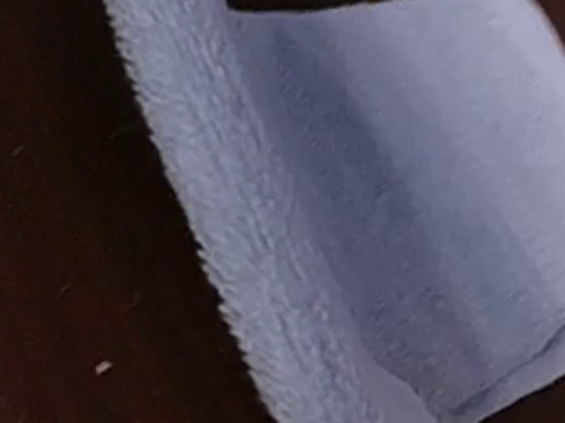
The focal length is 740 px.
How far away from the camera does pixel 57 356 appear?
235mm

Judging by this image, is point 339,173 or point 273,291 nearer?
point 273,291

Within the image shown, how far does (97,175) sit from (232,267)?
0.607 ft

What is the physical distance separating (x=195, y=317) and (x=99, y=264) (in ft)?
0.123

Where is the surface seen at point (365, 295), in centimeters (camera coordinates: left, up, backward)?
(-3.0, -3.1, -27.2)

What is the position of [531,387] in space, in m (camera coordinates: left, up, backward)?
(-0.098, -0.072, -0.280)

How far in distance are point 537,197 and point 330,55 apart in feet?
0.362

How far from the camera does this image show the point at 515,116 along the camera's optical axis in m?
0.327

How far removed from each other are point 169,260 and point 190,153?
0.173m

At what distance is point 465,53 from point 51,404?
0.235 meters

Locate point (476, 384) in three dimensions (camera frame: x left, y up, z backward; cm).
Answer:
(-7.3, -6.7, -27.1)

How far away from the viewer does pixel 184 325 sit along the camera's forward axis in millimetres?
252

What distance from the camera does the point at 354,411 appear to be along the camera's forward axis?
8.8 centimetres

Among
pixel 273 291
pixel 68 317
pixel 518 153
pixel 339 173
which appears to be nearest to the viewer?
pixel 273 291

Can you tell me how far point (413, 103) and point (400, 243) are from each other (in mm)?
66

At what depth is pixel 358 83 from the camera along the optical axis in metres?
0.308

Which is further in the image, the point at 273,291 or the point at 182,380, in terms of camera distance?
the point at 182,380

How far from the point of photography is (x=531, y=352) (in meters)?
0.284

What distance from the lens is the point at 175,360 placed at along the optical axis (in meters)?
0.246

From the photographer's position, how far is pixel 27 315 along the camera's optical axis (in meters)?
0.237

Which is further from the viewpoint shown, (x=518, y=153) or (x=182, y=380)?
(x=518, y=153)

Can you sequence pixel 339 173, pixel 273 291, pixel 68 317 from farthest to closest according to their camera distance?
pixel 339 173
pixel 68 317
pixel 273 291

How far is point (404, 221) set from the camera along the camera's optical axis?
0.289 meters
